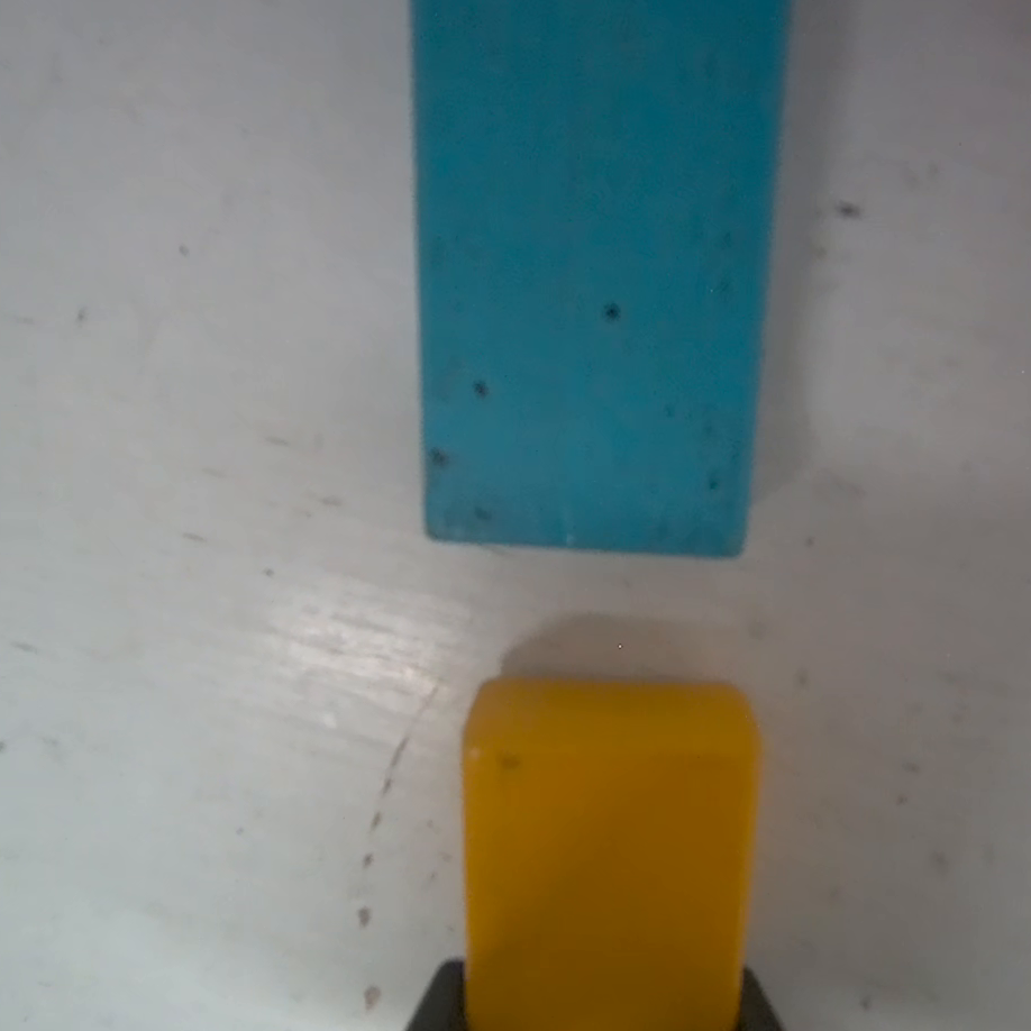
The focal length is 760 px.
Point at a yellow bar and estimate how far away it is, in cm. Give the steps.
Location: (610, 775)
Opposite edges: (467, 966), (740, 966)
Size in pixels = 740 - 467 = 273 px
Physical size ≈ 2.8 cm
Distance = focal length · physical size / size in pixels = 760 · 2.8 / 273 = 7.8 cm
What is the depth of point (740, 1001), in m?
0.085
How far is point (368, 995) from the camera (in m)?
0.102
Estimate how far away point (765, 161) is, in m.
0.061
